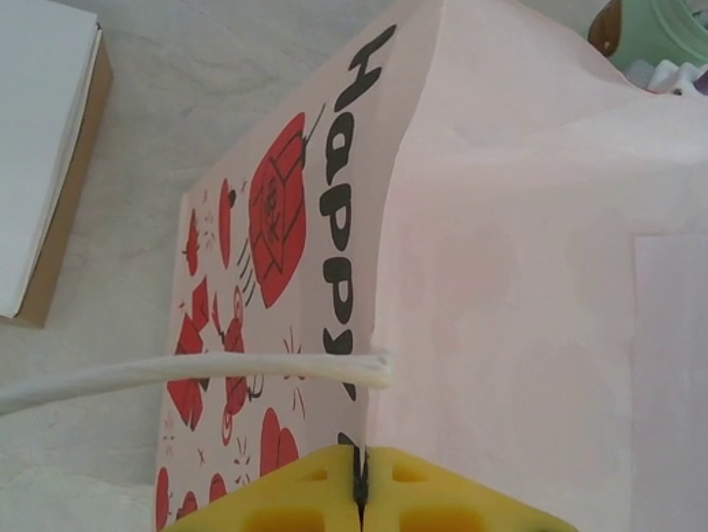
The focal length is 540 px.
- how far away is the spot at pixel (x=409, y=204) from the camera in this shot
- 15.1 cm
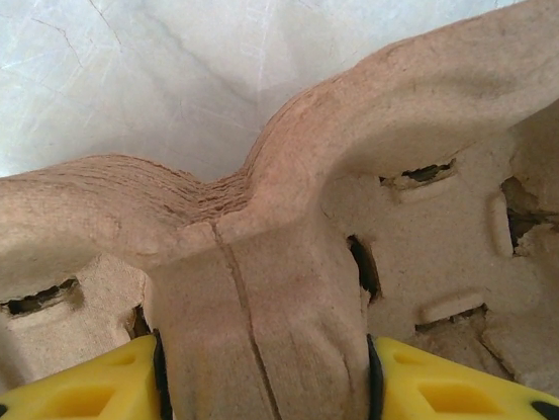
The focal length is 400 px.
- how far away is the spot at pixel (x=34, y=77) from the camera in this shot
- 13.6 cm
